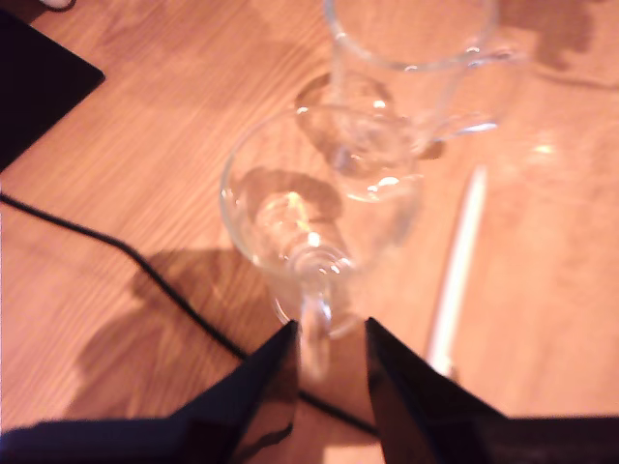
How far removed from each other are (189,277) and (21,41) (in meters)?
0.219

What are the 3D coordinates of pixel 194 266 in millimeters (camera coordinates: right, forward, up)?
(-71, 248, -14)

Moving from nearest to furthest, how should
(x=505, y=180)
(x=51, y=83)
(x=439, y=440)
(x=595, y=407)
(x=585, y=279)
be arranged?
(x=439, y=440) → (x=595, y=407) → (x=585, y=279) → (x=505, y=180) → (x=51, y=83)

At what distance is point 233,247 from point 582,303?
0.196 meters

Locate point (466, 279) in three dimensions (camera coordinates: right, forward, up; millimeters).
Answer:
(82, 245, -22)

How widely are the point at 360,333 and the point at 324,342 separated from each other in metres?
0.020

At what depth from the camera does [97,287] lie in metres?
0.243

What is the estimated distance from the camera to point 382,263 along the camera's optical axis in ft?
0.804

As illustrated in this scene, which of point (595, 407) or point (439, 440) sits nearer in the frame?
point (439, 440)

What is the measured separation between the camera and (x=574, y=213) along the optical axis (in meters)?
0.261

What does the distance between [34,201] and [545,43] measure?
354 millimetres

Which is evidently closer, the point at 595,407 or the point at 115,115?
the point at 595,407

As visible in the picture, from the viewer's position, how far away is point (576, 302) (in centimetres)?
24.0

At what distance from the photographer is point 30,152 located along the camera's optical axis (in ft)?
0.910

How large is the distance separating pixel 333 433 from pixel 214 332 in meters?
0.079

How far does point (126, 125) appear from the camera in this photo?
0.285 m

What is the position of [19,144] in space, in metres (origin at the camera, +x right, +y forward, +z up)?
(-0.188, 0.275, 0.060)

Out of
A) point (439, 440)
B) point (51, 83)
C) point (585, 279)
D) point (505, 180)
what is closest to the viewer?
point (439, 440)

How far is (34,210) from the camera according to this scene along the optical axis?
0.858 feet

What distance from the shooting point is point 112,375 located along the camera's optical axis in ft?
0.738

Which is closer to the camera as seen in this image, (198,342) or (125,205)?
(198,342)

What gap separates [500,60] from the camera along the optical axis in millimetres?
306

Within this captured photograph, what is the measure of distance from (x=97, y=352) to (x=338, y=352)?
0.126 metres
